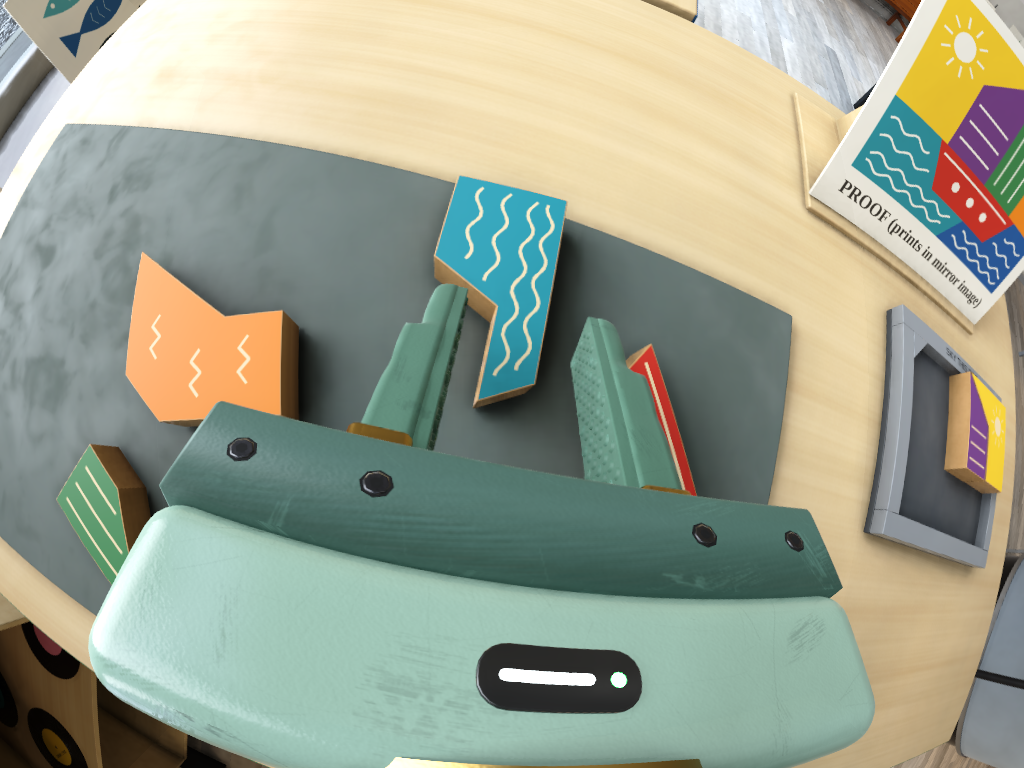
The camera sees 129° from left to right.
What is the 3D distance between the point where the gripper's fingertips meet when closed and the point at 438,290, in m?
0.031

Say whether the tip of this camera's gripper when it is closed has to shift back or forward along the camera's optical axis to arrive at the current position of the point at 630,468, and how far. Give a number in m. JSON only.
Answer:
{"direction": "back", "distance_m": 0.058}

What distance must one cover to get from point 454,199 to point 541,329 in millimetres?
70

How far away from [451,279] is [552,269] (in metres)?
0.043

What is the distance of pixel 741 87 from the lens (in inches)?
10.98

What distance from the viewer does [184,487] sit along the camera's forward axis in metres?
0.049

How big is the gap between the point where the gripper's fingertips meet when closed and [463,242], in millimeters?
57

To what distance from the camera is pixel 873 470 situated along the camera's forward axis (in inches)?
9.26

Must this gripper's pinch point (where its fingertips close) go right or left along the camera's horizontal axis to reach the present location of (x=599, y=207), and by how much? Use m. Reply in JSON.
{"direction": "right", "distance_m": 0.045}

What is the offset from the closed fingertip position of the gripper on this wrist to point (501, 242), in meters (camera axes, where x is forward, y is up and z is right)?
(0.035, 0.041, -0.008)

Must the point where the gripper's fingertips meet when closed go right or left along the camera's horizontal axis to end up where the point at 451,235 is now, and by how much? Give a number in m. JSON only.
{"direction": "left", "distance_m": 0.029}

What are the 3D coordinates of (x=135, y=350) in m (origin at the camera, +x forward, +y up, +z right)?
(0.154, 0.015, -0.168)

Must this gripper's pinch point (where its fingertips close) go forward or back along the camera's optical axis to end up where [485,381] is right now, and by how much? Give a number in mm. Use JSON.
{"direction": "forward", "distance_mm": 23}

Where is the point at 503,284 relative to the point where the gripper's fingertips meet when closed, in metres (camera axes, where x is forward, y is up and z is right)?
(0.032, 0.022, -0.007)

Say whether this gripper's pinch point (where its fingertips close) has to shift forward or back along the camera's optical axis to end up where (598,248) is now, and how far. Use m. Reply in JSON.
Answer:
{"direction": "forward", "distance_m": 0.068}

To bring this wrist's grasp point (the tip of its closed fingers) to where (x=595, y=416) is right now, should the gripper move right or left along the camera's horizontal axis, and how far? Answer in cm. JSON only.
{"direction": "right", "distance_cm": 1.8}

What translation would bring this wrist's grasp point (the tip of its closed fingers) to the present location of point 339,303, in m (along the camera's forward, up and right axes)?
(0.043, 0.018, -0.082)

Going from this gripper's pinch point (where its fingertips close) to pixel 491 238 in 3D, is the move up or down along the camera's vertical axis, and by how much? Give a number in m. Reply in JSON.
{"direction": "up", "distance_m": 0.043}

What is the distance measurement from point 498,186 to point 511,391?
93mm

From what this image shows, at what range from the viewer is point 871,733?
0.202m
